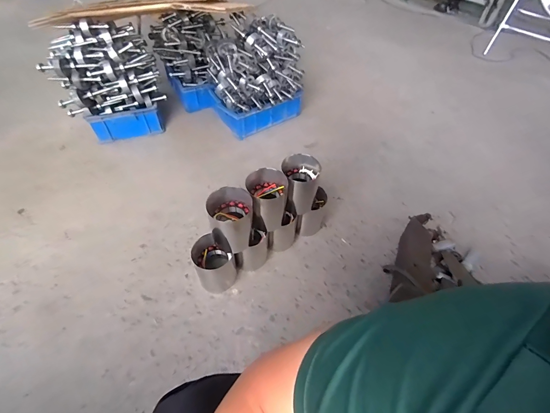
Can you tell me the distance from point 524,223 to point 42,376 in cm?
165.4

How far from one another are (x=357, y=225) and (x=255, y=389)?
0.90 metres

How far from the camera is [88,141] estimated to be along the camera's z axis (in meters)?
1.37

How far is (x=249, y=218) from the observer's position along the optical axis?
2.730 ft

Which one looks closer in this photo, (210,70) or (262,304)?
(262,304)

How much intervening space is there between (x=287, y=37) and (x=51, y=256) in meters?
1.20

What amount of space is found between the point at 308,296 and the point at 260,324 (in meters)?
0.17

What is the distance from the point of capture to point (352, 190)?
49.15 inches

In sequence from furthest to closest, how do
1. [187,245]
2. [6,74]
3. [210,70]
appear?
[6,74] > [210,70] > [187,245]

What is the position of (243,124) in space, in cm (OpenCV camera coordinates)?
(-14.1, -38.2, 136.9)

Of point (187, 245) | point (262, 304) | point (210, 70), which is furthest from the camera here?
point (210, 70)

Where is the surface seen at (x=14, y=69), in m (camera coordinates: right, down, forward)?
(-1.400, -0.740, 1.648)

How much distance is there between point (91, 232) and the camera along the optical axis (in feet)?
3.57

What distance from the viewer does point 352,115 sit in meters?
1.57

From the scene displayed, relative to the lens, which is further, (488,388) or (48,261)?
(48,261)

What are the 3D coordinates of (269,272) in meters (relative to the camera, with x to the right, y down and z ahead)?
(-0.014, 0.218, 1.029)

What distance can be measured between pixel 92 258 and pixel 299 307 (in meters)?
0.69

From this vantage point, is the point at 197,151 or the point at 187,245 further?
the point at 197,151

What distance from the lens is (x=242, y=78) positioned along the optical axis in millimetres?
1230

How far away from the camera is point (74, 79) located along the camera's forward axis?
116.5 cm

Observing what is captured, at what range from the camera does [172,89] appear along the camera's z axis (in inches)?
62.94

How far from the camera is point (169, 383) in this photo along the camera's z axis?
82.9cm

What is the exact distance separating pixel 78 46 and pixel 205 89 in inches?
20.05
